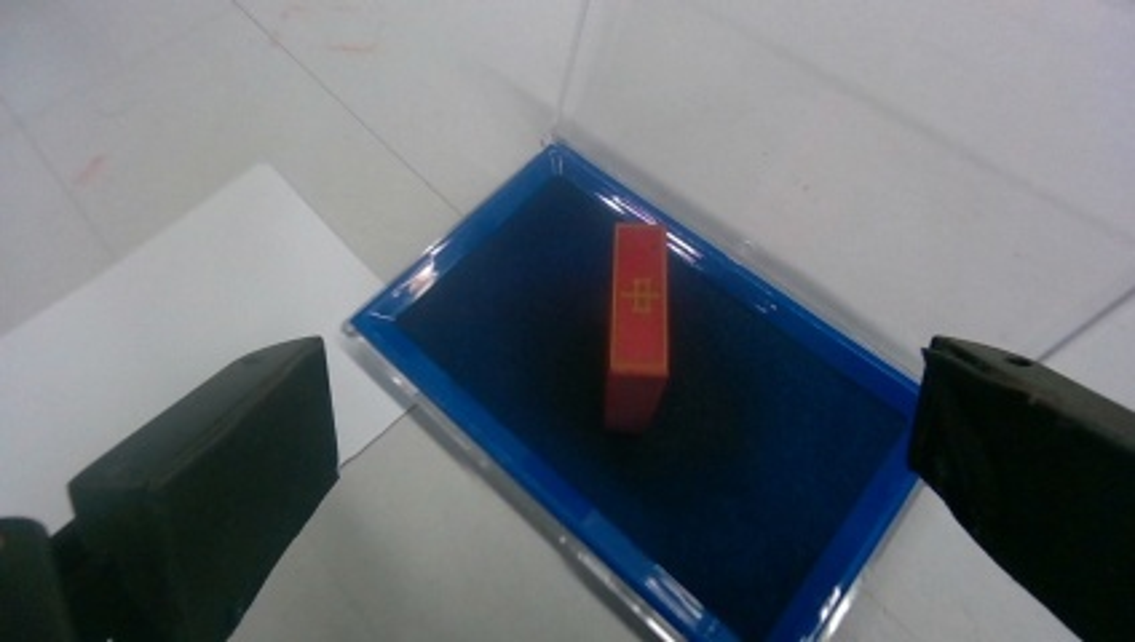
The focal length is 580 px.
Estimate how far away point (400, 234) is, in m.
0.187
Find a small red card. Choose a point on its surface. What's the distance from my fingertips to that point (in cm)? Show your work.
Where the fingertips would meet: pixel (612, 354), depth ≈ 11.2 cm
Small red card: pixel (635, 357), depth ≈ 10.4 cm
Forward = object depth − fingertip depth = 10.4 − 11.2 = -0.8 cm
Right of the fingertips ≈ 0.4 cm
Down from the fingertips ≈ 0.0 cm
Straight-line distance = √(forward² + right² + down²) = √((-0.8)² + 0.4² + 0.0²) = 0.9 cm
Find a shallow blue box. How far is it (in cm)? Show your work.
Position in the image: (732, 509)
Edges: (424, 256), (863, 558)
Apparent size = √((863 − 424)² + (558 − 256)²) = 533 px
Physical size ≈ 13.2 cm
Depth = focal length × physical size / apparent size = 580 × 13.2 / 533 = 14.4 cm
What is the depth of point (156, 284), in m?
0.183
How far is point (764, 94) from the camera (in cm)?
20.6
